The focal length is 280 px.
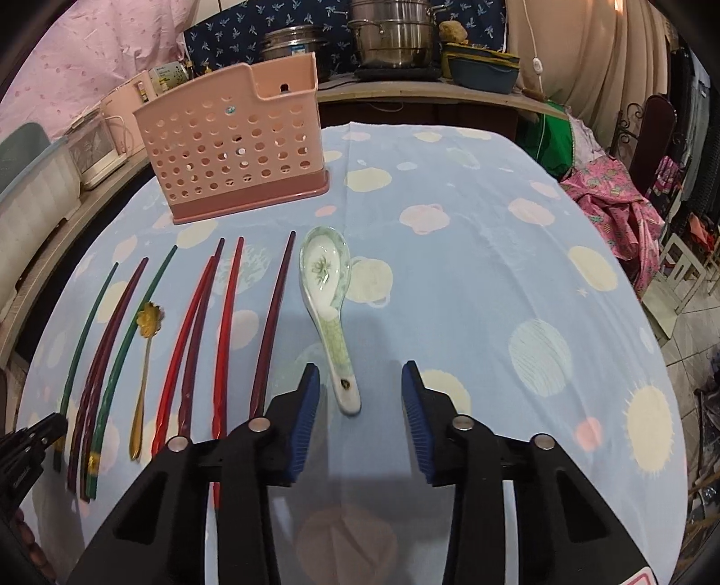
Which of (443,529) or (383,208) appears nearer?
(443,529)

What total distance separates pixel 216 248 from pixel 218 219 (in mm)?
51

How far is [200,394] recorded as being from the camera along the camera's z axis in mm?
139

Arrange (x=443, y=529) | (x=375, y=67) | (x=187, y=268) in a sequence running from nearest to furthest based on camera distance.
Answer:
(x=443, y=529) → (x=187, y=268) → (x=375, y=67)

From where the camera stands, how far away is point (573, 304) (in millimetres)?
154

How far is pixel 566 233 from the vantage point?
20.2 centimetres

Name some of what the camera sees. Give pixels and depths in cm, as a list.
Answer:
- white ceramic spoon [326, 288]: 17.1 cm
- holder [233, 148]: 20.8 cm

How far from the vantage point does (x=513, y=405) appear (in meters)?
0.121

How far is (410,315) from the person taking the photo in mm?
162

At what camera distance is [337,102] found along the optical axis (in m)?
0.632

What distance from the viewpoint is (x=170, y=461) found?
5.5 centimetres

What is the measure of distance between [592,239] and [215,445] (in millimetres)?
318

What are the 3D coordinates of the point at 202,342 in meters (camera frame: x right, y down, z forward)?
(-0.105, 0.026, 0.161)

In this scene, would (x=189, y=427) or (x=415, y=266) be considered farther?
(x=415, y=266)

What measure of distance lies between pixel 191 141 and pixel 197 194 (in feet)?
0.194

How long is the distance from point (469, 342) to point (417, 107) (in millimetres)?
790

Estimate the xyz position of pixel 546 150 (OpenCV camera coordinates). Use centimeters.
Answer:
(61.7, -50.5, 67.5)

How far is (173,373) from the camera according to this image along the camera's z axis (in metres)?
0.144
